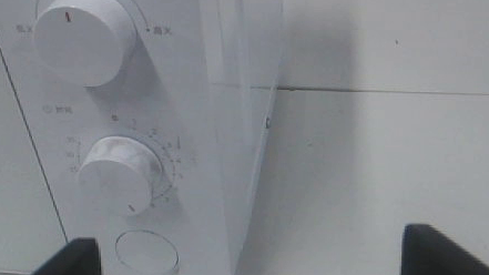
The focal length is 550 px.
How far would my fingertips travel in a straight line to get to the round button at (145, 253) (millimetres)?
196
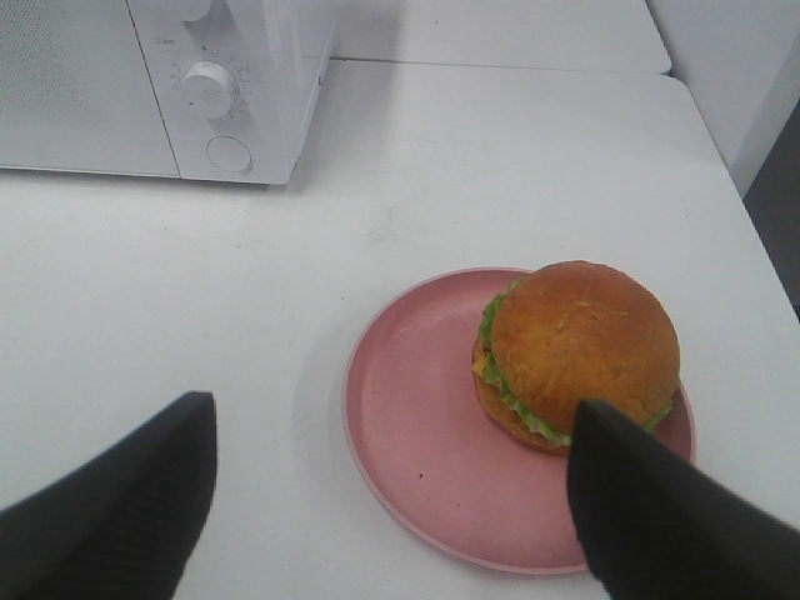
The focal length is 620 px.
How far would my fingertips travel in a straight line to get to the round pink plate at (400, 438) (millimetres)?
268
